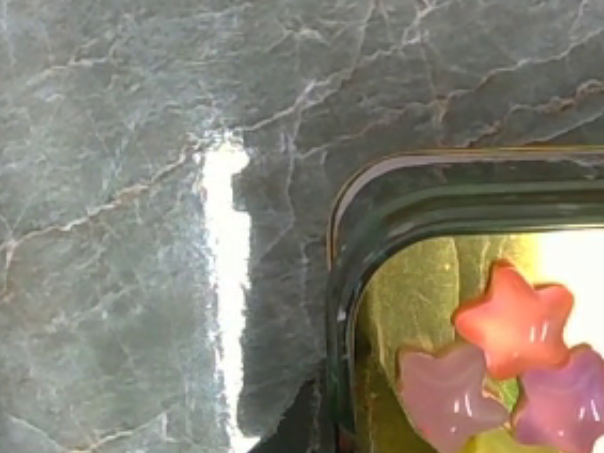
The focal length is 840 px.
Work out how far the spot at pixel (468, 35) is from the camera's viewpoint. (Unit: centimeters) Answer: 15.0 centimeters
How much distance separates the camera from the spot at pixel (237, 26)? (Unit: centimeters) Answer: 15.2 centimeters
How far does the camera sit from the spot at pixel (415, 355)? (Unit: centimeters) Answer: 14.6 centimeters
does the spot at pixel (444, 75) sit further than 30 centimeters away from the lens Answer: No
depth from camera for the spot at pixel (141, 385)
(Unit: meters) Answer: 0.165 meters
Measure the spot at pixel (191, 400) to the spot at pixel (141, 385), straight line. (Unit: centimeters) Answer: 1.0 centimeters
